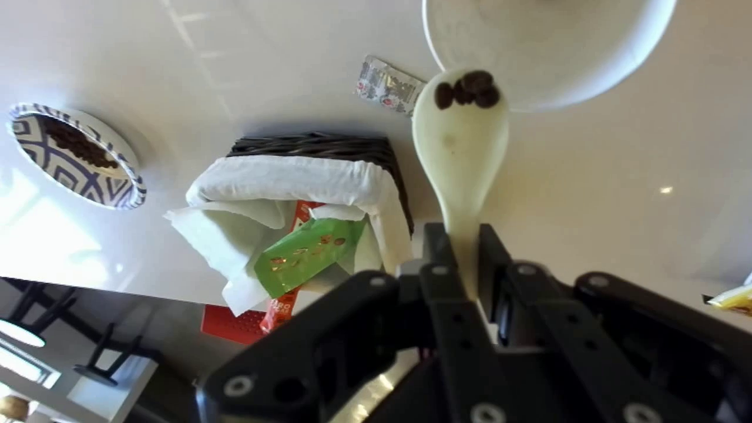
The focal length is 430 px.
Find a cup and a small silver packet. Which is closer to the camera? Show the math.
Cup: at (547, 64), depth ≈ 19.6 cm
Small silver packet: at (387, 86), depth ≈ 33.3 cm
Depths: 19.6 < 33.3
Closer: cup
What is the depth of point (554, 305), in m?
0.10
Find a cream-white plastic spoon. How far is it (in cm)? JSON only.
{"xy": [462, 143], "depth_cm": 15.6}
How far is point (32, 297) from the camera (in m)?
3.76
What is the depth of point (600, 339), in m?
0.09
